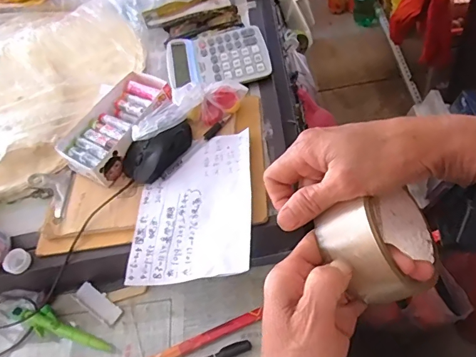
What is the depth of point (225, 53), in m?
0.658
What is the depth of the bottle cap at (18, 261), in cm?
54.1
